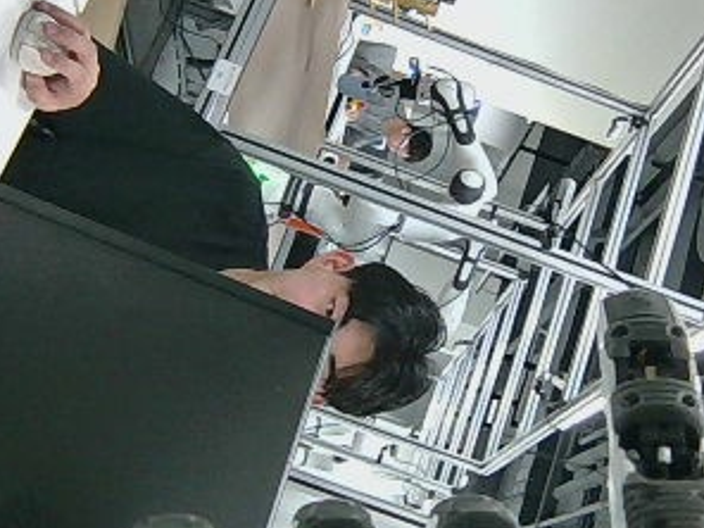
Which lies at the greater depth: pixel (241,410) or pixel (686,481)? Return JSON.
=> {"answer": "pixel (241,410)"}
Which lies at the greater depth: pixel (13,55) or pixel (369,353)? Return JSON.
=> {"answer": "pixel (369,353)"}
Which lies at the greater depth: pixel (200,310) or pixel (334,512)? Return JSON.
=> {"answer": "pixel (200,310)"}
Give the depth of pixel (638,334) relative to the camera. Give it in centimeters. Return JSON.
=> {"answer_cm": 21.0}
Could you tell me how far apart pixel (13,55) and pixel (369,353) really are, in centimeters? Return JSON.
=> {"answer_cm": 54.1}
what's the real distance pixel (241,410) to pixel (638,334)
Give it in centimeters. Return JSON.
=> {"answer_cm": 31.1}
